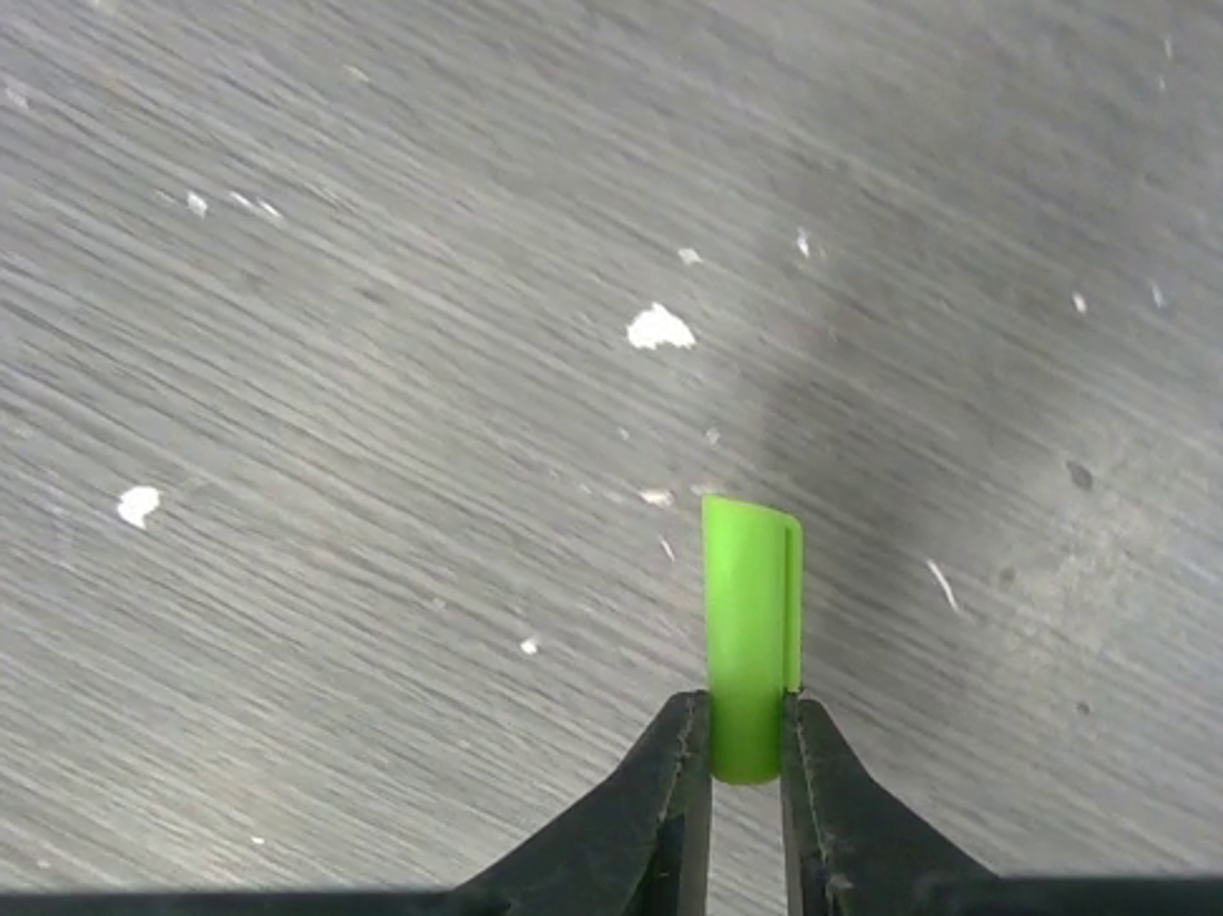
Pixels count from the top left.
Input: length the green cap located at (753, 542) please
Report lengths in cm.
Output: around 3.9cm
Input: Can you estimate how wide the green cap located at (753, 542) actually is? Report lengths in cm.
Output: around 1.3cm
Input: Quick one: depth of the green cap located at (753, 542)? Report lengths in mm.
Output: around 137mm
